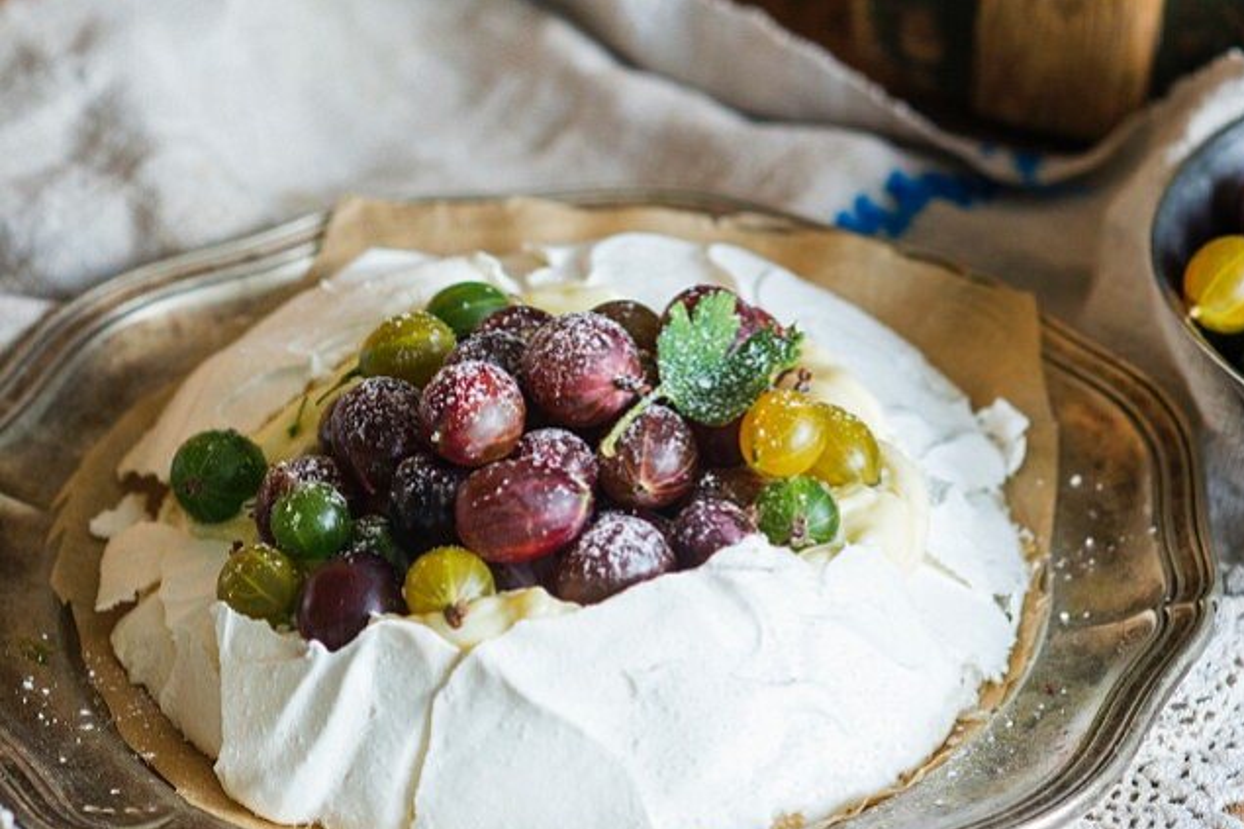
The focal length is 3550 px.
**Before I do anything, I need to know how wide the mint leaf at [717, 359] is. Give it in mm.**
About 25 millimetres, judging by the image.

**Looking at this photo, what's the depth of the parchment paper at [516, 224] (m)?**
Maybe 0.83 metres.

